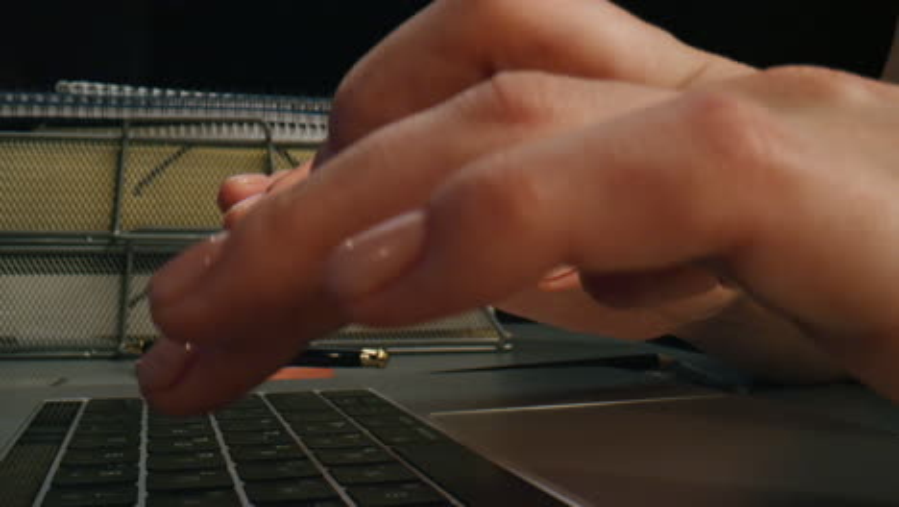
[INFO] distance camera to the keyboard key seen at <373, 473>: 25 cm.
